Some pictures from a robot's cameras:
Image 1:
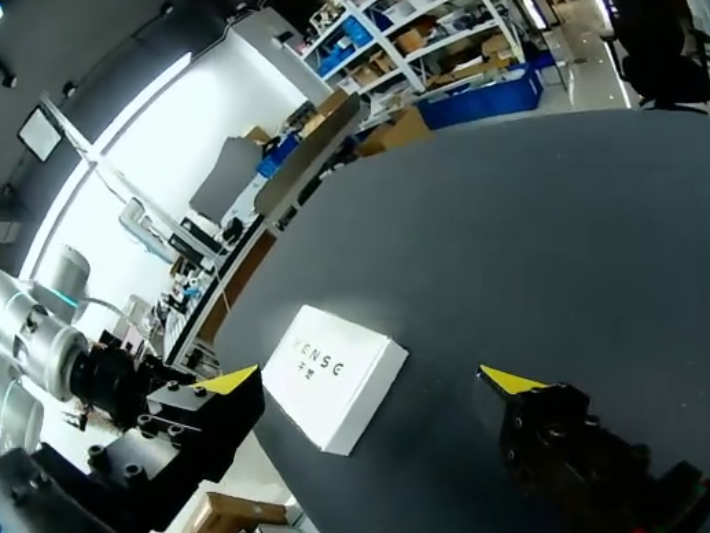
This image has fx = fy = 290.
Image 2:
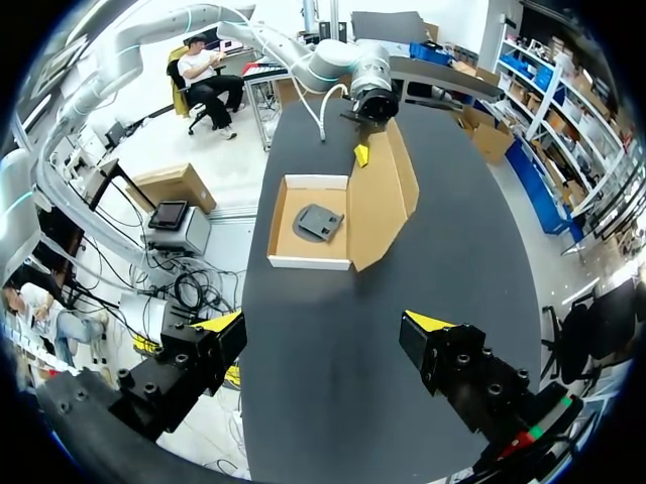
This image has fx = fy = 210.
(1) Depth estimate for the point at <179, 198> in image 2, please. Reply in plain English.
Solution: The point at <179, 198> in image 2 sits 1151 mm from the camera.
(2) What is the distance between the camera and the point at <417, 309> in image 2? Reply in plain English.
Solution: From where the picture was taken, the point at <417, 309> in image 2 is about 347 mm away.
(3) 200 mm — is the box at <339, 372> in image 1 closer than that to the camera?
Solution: no
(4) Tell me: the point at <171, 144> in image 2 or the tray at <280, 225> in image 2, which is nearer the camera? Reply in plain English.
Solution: Of the point at <171, 144> in image 2 and the tray at <280, 225> in image 2, the shallower in depth is the tray at <280, 225> in image 2.
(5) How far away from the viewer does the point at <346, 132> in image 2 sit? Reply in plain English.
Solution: The distance between the camera and the point at <346, 132> in image 2 comes out to 581 mm.
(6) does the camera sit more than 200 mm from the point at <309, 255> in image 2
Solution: yes
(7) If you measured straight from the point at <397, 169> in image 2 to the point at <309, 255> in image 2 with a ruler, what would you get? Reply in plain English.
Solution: The real-world distance between the point at <397, 169> in image 2 and the point at <309, 255> in image 2 is approximately 222 mm.
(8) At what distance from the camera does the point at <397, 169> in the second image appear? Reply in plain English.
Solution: The estimated depth of the point at <397, 169> in the second image from the camera is 274 mm.
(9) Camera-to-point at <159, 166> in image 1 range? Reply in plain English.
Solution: Judging by eye, the point at <159, 166> in image 1 is 2671 mm from the camera.
